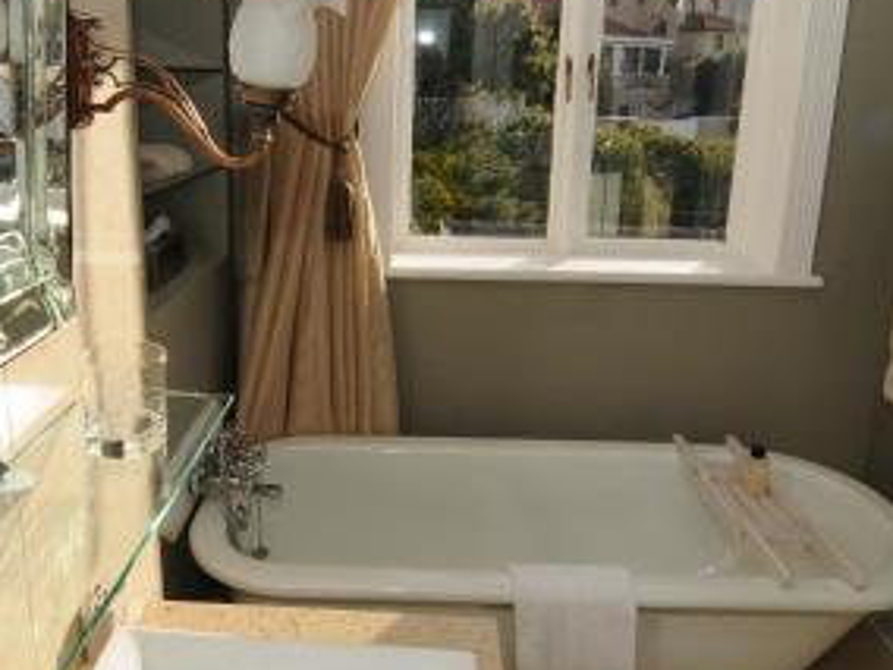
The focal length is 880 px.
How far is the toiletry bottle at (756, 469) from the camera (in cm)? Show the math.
Edge pixels: (755, 443), (759, 497)
Physical size ≈ 14.0 cm
Apparent size = √((759 − 755)² + (497 − 443)²) = 54 px
Depth = focal length × physical size / apparent size = 880 × 14.0 / 54 = 228.1 cm
